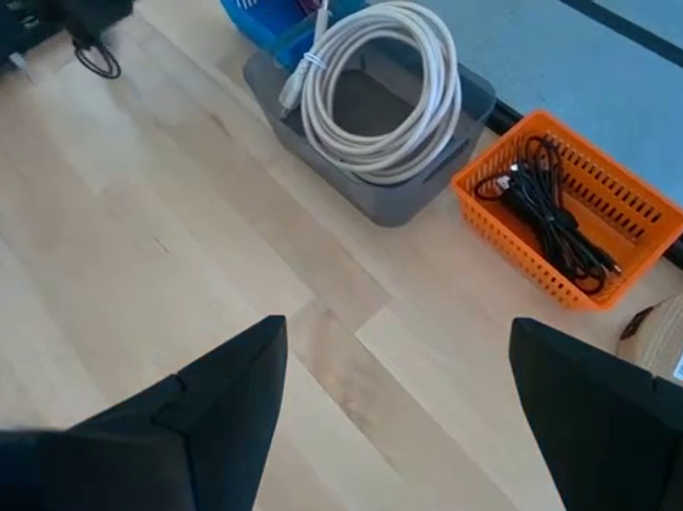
Does the end effector need a leftward or rightward shift to align with the orange basket @ (x=574, y=209)?
Looks like right.
Quick one: depth of the orange basket @ (x=574, y=209)? A rough figure will do.
0.42 m from the camera.
